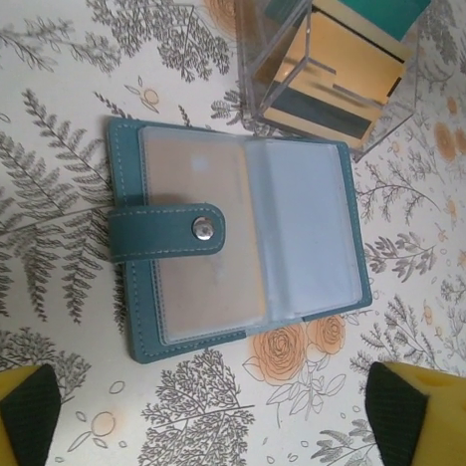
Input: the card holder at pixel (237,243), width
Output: 9.8 centimetres.
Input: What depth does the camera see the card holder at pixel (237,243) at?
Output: 18.6 centimetres.
